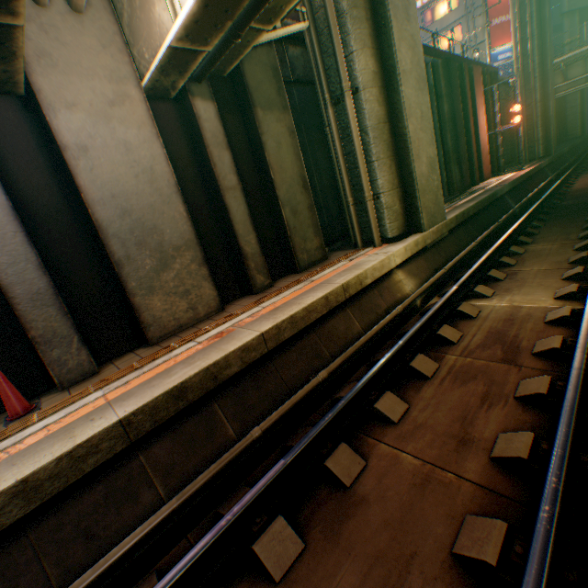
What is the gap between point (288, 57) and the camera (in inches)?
322

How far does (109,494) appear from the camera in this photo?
3.05 meters

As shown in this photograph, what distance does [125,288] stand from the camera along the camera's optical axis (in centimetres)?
488

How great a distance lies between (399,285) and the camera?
682cm

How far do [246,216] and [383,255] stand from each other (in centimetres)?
322

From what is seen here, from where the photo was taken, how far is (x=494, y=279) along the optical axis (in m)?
6.76

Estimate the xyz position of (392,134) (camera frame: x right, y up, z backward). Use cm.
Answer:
(253, 409, -754)

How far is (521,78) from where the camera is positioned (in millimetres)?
20203

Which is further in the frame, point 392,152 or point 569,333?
point 392,152

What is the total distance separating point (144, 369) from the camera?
4.23m

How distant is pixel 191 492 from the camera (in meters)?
3.23

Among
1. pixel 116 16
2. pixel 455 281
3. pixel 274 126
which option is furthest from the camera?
pixel 455 281

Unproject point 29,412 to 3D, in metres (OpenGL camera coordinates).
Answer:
(-3.54, -1.58, -3.94)

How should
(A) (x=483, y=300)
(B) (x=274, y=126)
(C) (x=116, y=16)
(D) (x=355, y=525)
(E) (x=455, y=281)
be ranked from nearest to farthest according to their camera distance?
(D) (x=355, y=525), (C) (x=116, y=16), (A) (x=483, y=300), (B) (x=274, y=126), (E) (x=455, y=281)

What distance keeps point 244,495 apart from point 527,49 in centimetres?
2939

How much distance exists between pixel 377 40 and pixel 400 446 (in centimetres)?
861

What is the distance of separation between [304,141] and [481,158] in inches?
531

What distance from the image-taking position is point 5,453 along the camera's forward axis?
3.13m

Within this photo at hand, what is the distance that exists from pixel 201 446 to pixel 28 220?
4120 millimetres

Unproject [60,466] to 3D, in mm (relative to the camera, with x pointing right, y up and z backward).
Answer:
(-2252, -1659, -2832)

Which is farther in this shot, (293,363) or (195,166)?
(195,166)

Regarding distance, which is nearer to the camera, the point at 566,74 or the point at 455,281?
the point at 455,281

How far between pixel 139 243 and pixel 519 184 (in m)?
18.0
